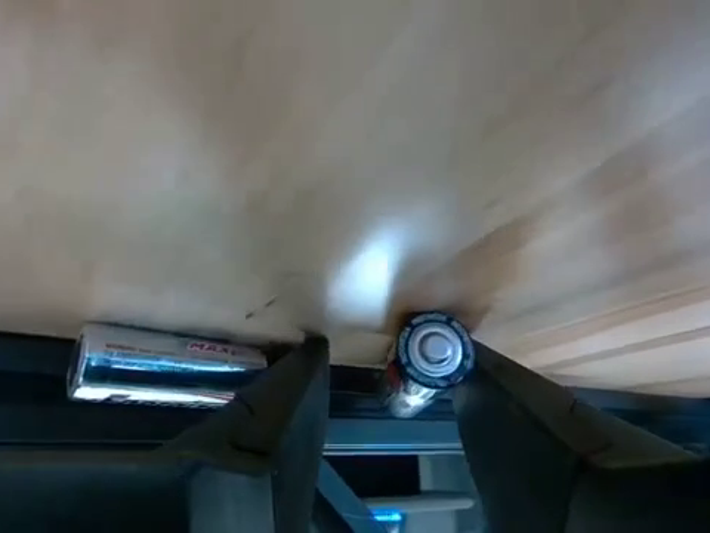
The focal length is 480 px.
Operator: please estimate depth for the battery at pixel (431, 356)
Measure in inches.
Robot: 3.5
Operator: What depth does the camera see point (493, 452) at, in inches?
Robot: 3.1
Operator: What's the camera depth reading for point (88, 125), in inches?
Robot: 1.5
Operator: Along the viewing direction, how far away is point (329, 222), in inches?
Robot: 2.2
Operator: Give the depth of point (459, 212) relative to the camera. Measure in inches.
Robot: 2.2
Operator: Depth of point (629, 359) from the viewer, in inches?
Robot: 5.6
